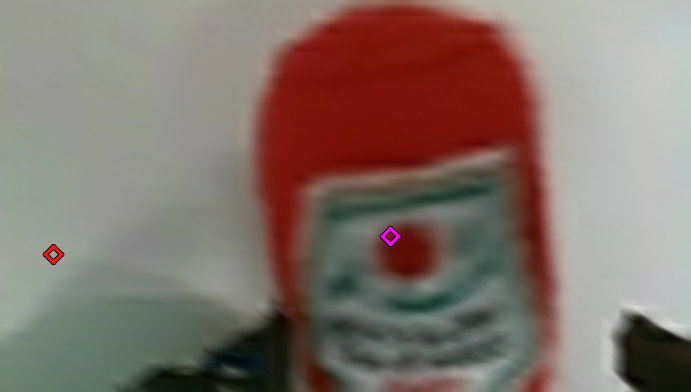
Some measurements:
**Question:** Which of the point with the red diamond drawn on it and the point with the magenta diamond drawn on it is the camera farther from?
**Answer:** point with the red diamond drawn on it

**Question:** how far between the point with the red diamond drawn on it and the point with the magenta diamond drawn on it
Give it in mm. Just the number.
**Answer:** 86

